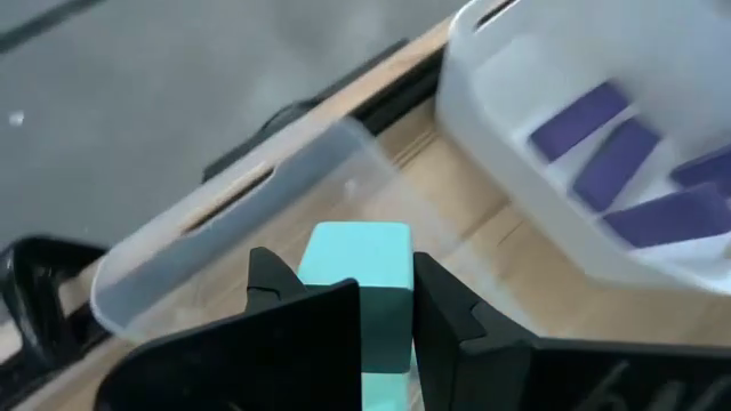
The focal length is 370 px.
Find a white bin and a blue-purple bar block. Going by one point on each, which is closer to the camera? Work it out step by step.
White bin: pixel (531, 55), depth ≈ 28.8 cm
Blue-purple bar block: pixel (600, 104), depth ≈ 26.0 cm
Depths: 26.0 < 28.8
Closer to the camera: blue-purple bar block
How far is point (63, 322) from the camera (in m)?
0.202
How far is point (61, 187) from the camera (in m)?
1.018
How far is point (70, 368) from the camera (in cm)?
21.8
